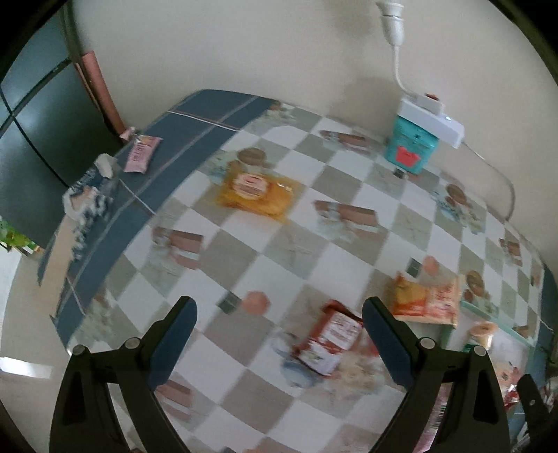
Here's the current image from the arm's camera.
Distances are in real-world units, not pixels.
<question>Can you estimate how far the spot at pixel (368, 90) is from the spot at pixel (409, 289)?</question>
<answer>Best guess: 350 mm.</answer>
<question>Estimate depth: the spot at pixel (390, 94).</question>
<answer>Looks like 283 mm.</answer>
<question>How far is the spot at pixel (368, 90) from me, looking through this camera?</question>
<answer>About 303 mm from the camera.</answer>
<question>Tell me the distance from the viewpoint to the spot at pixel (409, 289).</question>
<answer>Looks like 204 mm.</answer>
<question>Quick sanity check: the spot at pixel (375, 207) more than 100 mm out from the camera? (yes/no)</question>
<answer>Yes.</answer>
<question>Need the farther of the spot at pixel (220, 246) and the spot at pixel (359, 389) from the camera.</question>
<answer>The spot at pixel (220, 246) is the farther one.</answer>
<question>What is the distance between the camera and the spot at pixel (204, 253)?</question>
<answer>That's 269 mm.</answer>
